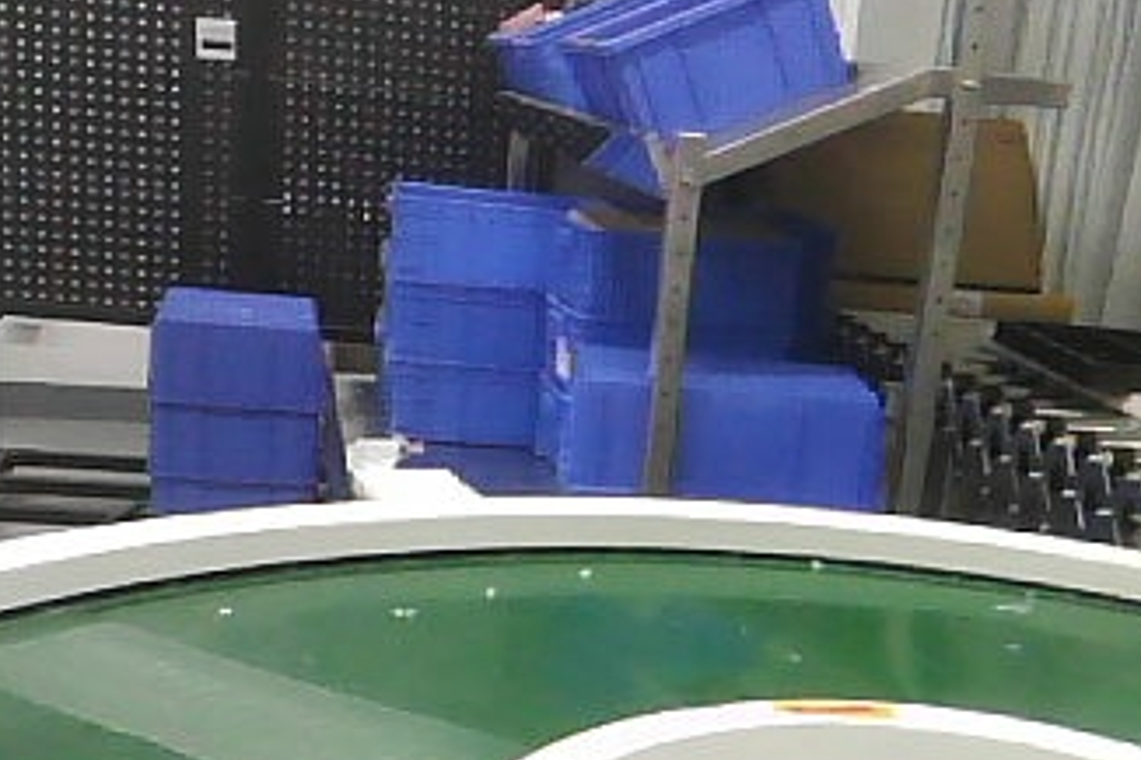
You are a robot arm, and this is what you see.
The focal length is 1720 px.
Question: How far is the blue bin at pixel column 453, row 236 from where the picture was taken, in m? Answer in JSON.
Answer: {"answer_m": 3.47}

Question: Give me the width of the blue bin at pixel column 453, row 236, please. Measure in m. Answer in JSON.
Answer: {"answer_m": 0.19}

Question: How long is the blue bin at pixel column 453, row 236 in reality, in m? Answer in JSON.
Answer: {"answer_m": 0.31}

